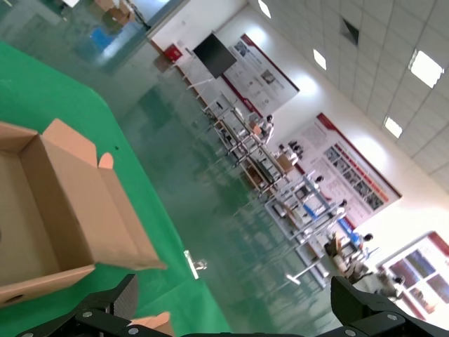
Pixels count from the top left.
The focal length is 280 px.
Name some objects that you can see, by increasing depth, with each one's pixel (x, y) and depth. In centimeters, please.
- open cardboard box: [63, 213], 39.4 cm
- wall poster board: [423, 265], 398.9 cm
- metal frame rack: [308, 236], 440.9 cm
- wall poster board: [348, 175], 462.1 cm
- open cardboard box: [283, 160], 471.9 cm
- open cardboard box: [254, 126], 510.5 cm
- metal frame rack: [239, 140], 516.2 cm
- wall poster board: [262, 87], 539.7 cm
- black television screen: [215, 55], 558.6 cm
- red box: [172, 53], 591.5 cm

